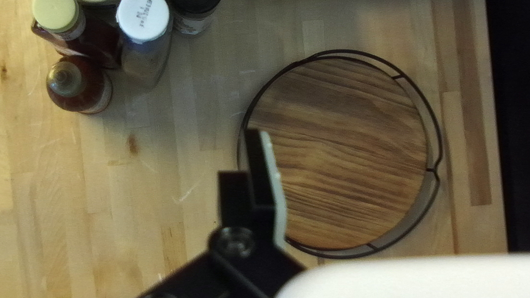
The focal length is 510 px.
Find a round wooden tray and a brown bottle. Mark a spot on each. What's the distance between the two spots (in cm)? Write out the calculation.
Round wooden tray: pixel (335, 109), depth ≈ 60.8 cm
Brown bottle: pixel (80, 89), depth ≈ 46.6 cm
Gap across the image ≈ 26.9 cm
Depth gap = 60.8 - 46.6 = 14.2 cm
Straight-line distance = √(gap across the image² + depth gap²) = √(26.9² + 14.2²) = 30.4 cm
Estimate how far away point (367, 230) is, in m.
0.61
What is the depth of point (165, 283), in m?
0.10
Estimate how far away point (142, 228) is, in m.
0.62
